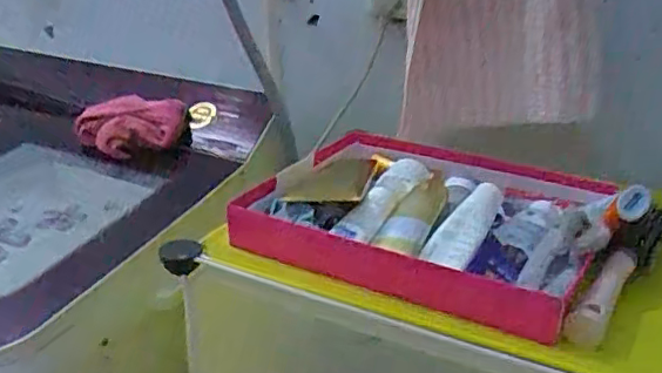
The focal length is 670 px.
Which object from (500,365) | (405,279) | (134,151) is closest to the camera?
(500,365)

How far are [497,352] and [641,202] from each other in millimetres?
178

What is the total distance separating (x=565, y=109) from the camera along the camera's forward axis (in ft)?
2.784

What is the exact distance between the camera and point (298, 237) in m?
0.557

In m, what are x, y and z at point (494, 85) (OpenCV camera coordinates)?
(0.217, -0.134, 0.883)

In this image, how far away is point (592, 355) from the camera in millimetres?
454

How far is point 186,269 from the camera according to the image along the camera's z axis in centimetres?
57.7

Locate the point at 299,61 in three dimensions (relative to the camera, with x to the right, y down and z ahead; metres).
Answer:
(-0.053, -0.213, 1.136)

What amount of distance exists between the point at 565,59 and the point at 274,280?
0.453m

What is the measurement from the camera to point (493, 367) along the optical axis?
45.8 cm

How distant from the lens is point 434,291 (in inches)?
20.06

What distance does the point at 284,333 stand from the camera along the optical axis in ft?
1.799

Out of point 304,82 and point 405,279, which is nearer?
point 405,279

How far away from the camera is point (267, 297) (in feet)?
1.773

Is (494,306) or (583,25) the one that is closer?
(494,306)

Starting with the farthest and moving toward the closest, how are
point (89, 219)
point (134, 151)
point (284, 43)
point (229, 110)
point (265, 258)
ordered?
point (284, 43)
point (229, 110)
point (134, 151)
point (89, 219)
point (265, 258)

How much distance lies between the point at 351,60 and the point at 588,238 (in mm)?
621

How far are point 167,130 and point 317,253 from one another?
0.388 metres

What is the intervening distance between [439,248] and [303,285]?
116 mm

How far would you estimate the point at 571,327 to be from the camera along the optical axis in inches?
18.79

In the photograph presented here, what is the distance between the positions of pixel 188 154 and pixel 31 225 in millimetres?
206

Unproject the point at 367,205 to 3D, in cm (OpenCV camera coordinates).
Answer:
(3.2, 1.7, 58.6)

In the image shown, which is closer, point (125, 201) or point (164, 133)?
point (125, 201)
